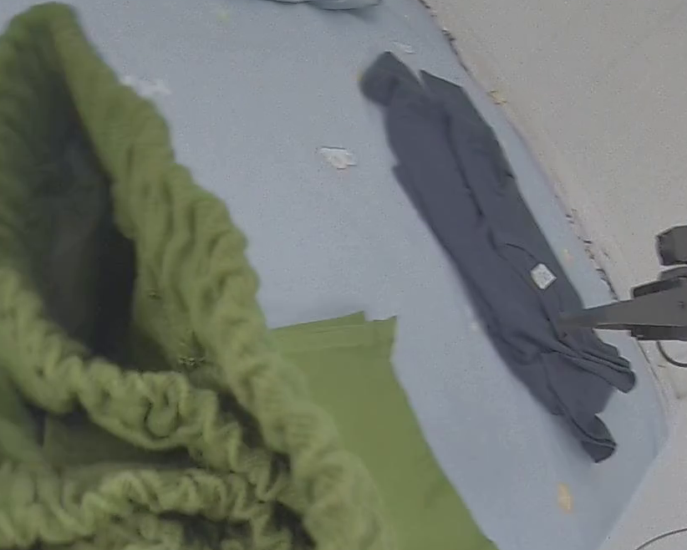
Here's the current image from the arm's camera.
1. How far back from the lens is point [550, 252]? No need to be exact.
68 centimetres
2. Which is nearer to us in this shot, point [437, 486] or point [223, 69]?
point [437, 486]
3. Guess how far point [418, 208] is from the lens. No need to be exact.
55 centimetres
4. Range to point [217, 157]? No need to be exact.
42 centimetres
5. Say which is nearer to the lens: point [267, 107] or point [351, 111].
point [267, 107]
